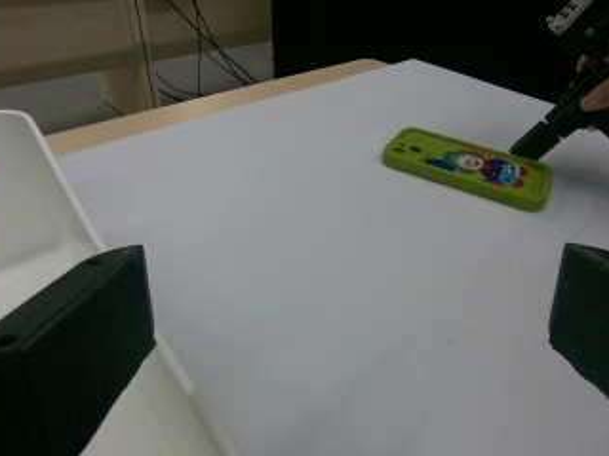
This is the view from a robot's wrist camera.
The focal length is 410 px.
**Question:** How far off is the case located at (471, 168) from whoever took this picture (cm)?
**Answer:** ~38.4 cm.

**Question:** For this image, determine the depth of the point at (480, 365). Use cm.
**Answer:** ~22.9 cm.

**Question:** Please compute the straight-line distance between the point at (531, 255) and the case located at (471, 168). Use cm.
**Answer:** ~11.0 cm.

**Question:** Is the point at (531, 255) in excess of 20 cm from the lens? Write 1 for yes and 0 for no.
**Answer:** 1

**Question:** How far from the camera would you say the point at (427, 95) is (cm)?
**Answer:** ~55.7 cm.

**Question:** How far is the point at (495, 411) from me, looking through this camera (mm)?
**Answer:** ~208 mm.

